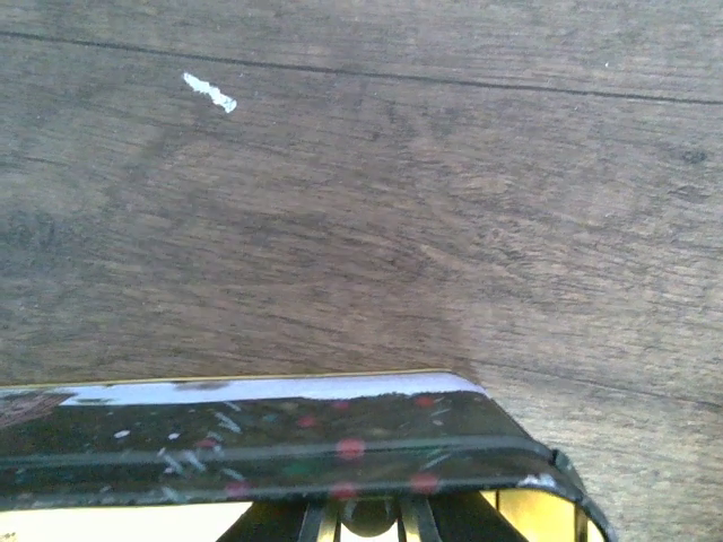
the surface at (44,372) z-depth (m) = 0.109
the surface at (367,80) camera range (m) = 0.110
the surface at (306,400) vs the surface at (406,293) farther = surface at (406,293)
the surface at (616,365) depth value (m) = 0.112
